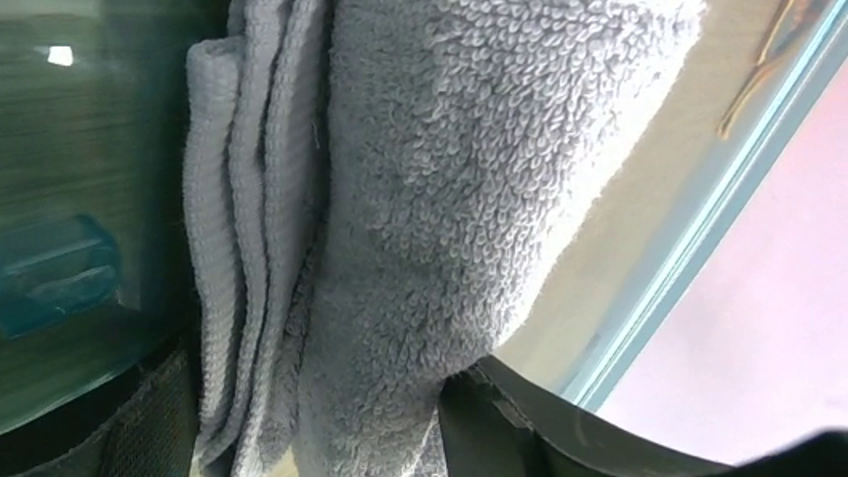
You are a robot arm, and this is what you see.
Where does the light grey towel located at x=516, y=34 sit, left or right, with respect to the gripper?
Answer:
Right
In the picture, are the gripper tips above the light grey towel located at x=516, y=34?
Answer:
No
